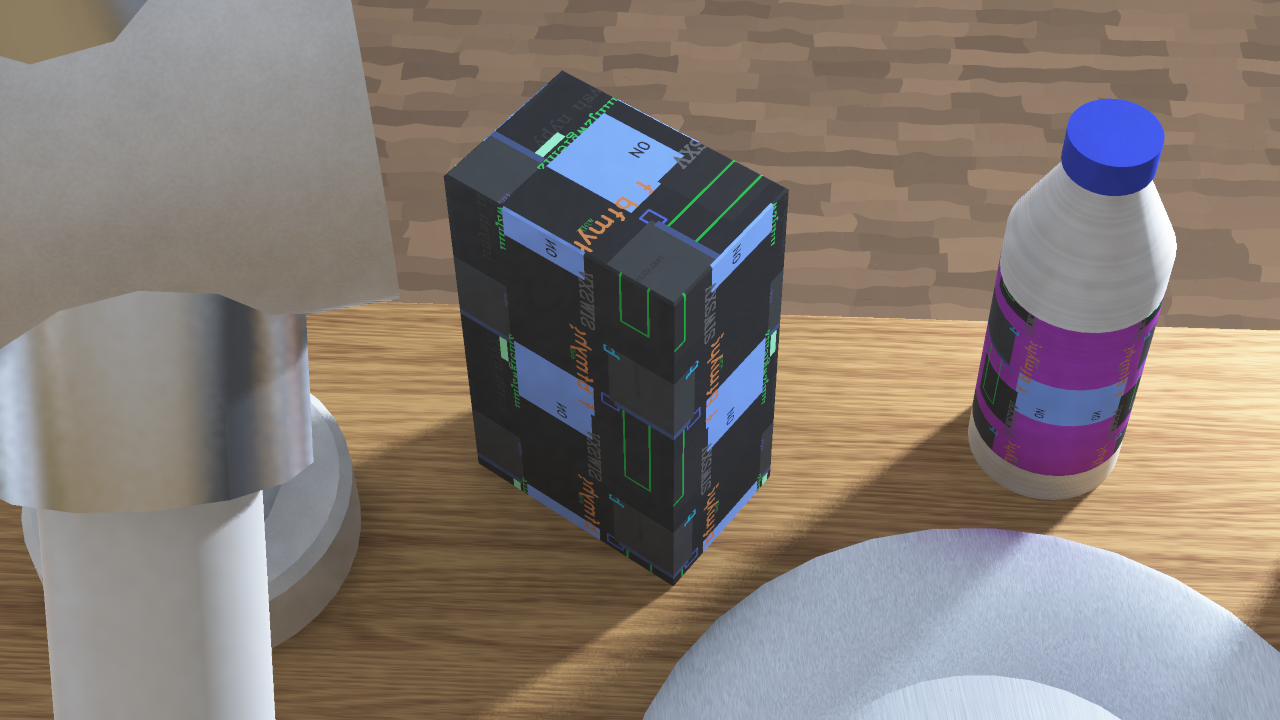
### The surface at (1061,141) and the surface at (1056,378): which one is nearer to the camera?
Options: the surface at (1056,378) | the surface at (1061,141)
the surface at (1056,378)

### Please report the distance between the lens and the bottle at (1074,308).
Options: 52.7 in | 37.2 in | 18.6 in | 26.3 in
26.3 in

### How much distance lies between the box at (619,320) and the bottle at (1074,308), point to point?
Options: 26.8 in | 5.9 in | 9.8 in | 16.2 in
5.9 in

